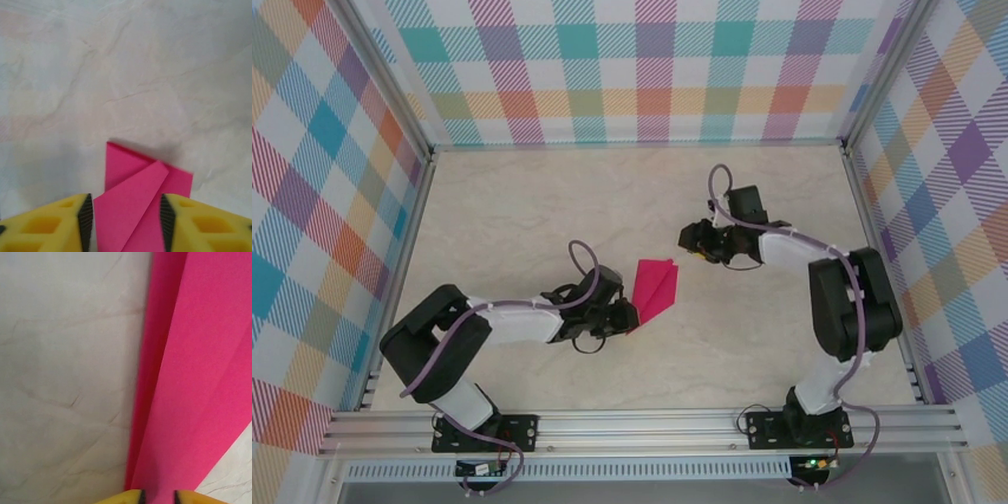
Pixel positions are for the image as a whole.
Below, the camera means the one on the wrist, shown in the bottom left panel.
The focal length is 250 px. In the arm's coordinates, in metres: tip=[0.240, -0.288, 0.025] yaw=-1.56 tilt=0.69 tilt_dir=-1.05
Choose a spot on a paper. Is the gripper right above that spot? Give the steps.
Paper: at (225, 349)
Where the gripper would land: (148, 495)
Error right in the image ≈ 0.041 m
Error up in the image ≈ 0.057 m
Image right, in the arm's axes = (cos(yaw), sin(yaw)) = (cos(-1.56), sin(-1.56)) = (0.011, -1.000)
Image up, in the arm's axes = (-sin(yaw), cos(yaw)) = (1.000, 0.011)
Move = error right × image right + error up × image up = 0.041 × (0.011, -1.000) + 0.057 × (1.000, 0.011) = (0.057, -0.040) m
New position = tip + move = (0.240, -0.288) + (0.057, -0.040) = (0.297, -0.328) m
Length of the move = √(0.057² + (-0.040)²) = 0.070 m
Lined up (within 0.02 m)? 0.070 ≥ 0.02, so no
